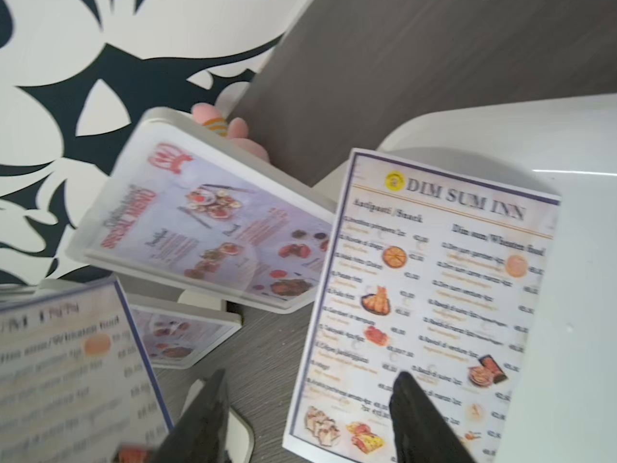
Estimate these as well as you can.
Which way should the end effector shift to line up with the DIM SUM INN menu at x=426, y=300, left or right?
Right
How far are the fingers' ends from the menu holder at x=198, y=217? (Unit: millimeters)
154 millimeters
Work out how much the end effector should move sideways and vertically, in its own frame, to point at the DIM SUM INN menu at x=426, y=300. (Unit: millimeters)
Right by 70 millimeters, then down by 66 millimeters
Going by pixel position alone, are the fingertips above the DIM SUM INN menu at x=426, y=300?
No
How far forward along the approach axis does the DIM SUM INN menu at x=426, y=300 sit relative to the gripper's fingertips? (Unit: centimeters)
10.6 centimeters
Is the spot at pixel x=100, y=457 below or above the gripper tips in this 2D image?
Below
